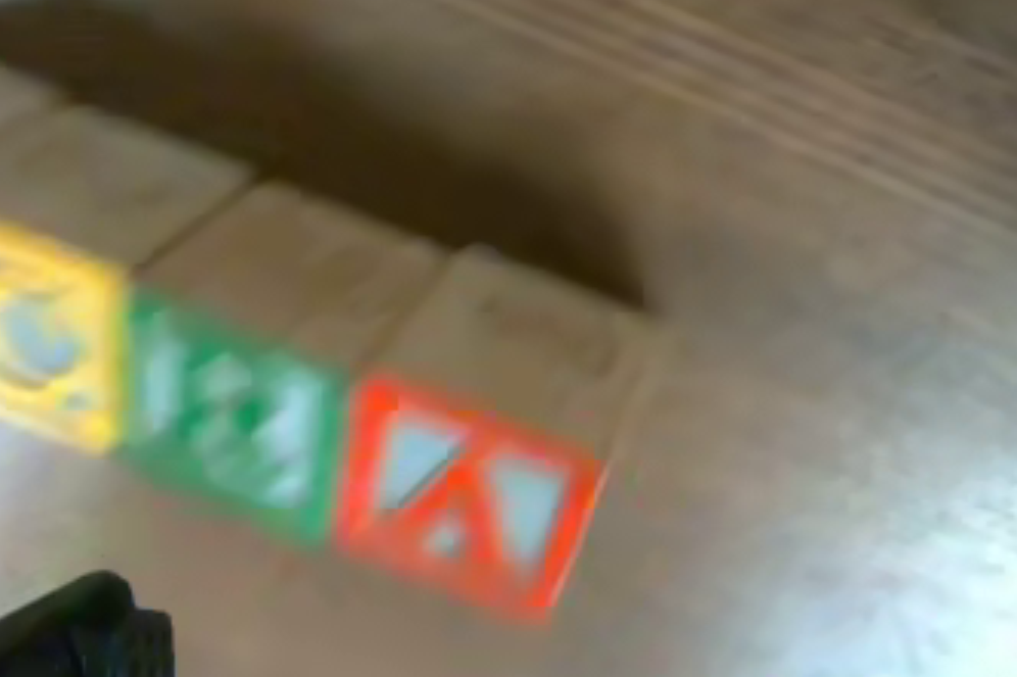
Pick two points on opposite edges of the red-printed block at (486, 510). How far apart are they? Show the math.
True size ≈ 3.0 cm
Opposite edges: (348, 455), (578, 547)
Size in the image = √((578 - 348)² + (547 - 455)²) = 248 px
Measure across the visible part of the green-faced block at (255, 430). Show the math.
True size ≈ 2.8 cm
Opposite edges: (130, 375), (334, 466)
Size in the image = √((334 - 130)² + (466 - 375)²) = 223 px
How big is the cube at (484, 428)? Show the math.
True size ≈ 4.2 cm
Opposite edges: (422, 578), (549, 276)
Size in the image = √((549 - 422)² + (578 - 276)²) = 328 px
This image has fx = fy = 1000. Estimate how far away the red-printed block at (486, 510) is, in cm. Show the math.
Depth = focal length · true size / size in the image = 1000 · 3.0 / 248 = 12.1 cm
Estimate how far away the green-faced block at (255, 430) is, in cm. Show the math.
Depth = focal length · true size / size in the image = 1000 · 2.8 / 223 = 12.6 cm
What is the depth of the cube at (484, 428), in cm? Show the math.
Depth = focal length · true size / size in the image = 1000 · 4.2 / 328 = 12.8 cm
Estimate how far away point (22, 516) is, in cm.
19.4
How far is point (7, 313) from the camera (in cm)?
12.3
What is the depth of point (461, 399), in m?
0.12
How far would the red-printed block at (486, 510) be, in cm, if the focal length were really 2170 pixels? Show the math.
Depth = focal length · true size / size in the image = 2170 · 3.0 / 248 = 26.2 cm
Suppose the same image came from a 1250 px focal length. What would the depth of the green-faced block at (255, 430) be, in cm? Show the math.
Depth = focal length · true size / size in the image = 1250 · 2.8 / 223 = 15.7 cm
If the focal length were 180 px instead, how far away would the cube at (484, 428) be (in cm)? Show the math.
Depth = focal length · true size / size in the image = 180 · 4.2 / 328 = 2.3 cm
